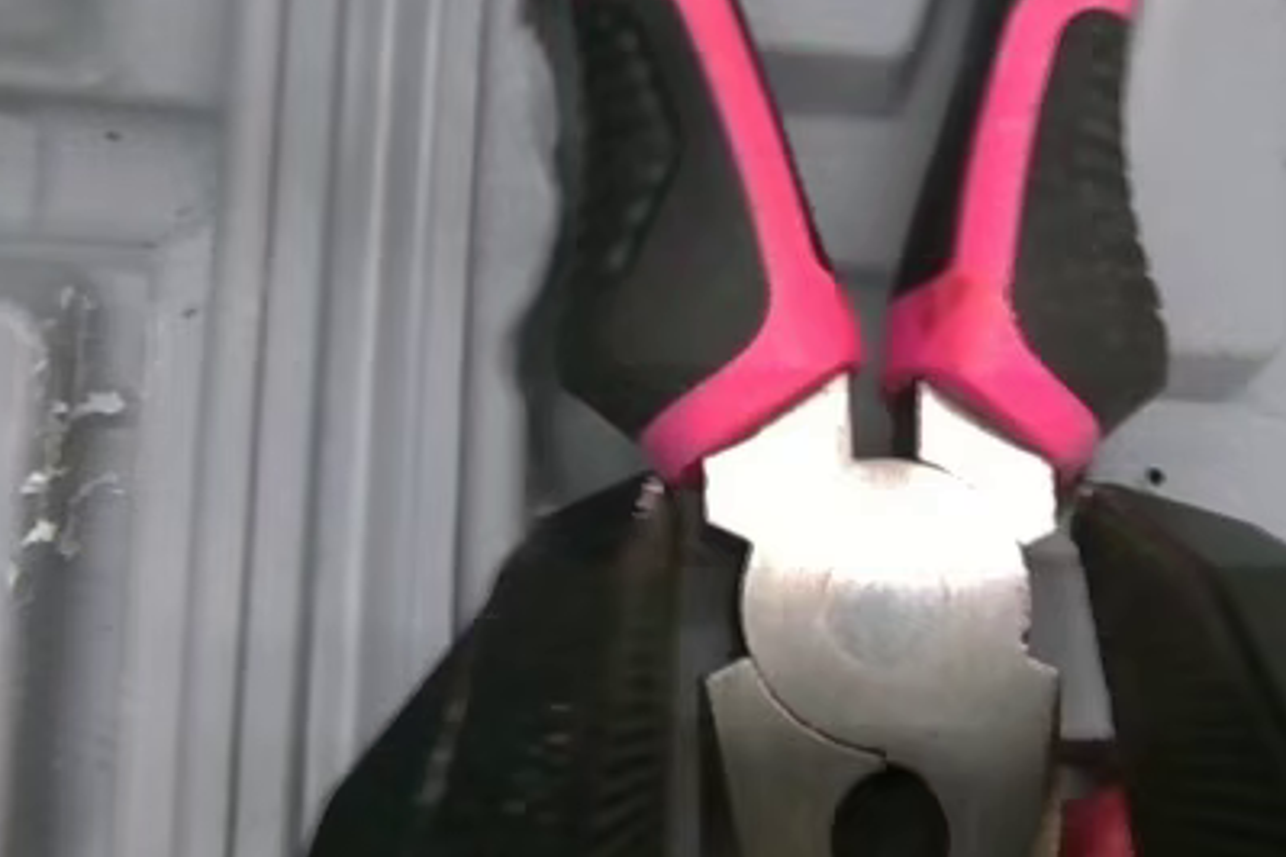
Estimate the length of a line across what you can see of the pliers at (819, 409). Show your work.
True size ≈ 4.0 cm
Endpoints: (605, 414), (1143, 403)
Apparent size = √((1143 − 605)² + (414 − 403)²) = 538 px
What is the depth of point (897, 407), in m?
0.095
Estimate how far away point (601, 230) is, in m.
0.093
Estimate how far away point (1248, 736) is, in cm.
6.8
